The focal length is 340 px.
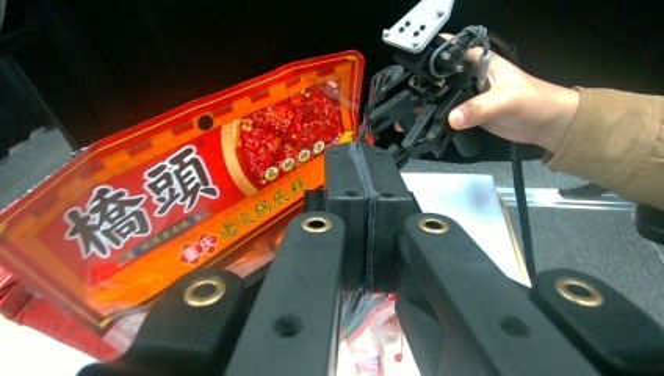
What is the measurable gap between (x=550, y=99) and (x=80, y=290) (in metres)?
0.37

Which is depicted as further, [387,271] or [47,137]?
[47,137]

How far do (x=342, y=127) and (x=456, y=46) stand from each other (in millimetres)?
141

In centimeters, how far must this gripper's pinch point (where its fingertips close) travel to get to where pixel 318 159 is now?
11.1

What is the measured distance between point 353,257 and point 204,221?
118 millimetres

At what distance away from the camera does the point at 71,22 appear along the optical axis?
43.39 inches

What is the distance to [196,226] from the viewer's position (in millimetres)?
182

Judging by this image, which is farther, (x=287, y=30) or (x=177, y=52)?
(x=177, y=52)

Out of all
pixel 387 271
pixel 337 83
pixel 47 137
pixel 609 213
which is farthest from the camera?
pixel 47 137

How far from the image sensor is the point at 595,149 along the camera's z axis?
31.8cm

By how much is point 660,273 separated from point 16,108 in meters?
3.04

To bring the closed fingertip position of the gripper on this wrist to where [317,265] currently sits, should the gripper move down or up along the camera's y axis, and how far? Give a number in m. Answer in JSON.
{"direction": "down", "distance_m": 0.020}

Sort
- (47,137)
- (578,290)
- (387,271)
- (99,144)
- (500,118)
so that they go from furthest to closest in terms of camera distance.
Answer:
(47,137)
(500,118)
(99,144)
(387,271)
(578,290)

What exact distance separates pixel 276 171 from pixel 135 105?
1.36m

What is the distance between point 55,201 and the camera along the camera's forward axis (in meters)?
0.13

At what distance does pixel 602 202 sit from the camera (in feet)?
4.10

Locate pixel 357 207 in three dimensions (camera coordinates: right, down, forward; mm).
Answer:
(7, 5, 90)

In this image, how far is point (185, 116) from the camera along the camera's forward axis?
0.16m

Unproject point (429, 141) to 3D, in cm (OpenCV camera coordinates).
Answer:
(8.5, -4.0, 29.4)

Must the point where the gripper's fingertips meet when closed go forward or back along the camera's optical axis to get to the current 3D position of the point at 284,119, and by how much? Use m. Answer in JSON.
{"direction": "forward", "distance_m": 0.081}

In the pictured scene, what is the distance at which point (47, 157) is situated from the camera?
1880mm

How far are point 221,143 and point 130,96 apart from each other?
1350mm

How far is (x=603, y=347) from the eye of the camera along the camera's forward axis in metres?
0.05

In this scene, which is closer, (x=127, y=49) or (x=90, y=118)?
(x=127, y=49)

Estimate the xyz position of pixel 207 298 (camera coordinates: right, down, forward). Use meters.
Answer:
(-0.022, 0.020, 0.061)

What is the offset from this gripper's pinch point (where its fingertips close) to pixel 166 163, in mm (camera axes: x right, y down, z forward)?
(-82, -7, 51)

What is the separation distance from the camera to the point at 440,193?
1.417 ft
